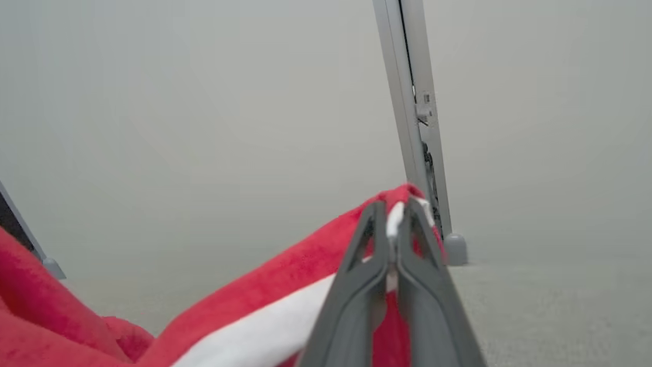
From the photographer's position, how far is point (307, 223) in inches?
29.68

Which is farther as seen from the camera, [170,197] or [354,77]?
[170,197]

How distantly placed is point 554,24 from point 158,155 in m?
0.728

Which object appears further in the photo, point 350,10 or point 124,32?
point 124,32

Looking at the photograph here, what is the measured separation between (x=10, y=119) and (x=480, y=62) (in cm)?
93.5

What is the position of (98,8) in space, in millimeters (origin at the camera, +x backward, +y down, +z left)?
(-678, -300, 386)

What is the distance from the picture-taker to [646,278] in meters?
0.312

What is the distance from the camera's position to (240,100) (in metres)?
0.679

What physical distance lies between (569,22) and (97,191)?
94.2 cm

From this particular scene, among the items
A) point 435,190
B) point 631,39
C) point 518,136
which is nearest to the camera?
point 631,39

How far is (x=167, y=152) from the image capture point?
2.549 ft

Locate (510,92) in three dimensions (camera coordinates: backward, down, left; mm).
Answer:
(-522, -134, -274)

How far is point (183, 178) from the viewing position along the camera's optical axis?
0.795m

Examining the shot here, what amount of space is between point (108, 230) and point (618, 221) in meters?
1.012

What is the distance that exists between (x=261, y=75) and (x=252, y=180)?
0.671ft

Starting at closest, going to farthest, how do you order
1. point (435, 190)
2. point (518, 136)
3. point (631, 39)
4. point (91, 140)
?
point (631, 39) < point (518, 136) < point (435, 190) < point (91, 140)

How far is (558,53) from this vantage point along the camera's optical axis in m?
0.472

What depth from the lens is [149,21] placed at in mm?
661

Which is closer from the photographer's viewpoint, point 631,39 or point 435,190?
point 631,39

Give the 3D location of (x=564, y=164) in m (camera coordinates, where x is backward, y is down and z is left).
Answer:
(-0.539, -0.027, -0.368)

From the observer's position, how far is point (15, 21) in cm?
74.1

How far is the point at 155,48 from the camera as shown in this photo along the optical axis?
0.682 m

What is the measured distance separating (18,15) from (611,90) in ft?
3.305
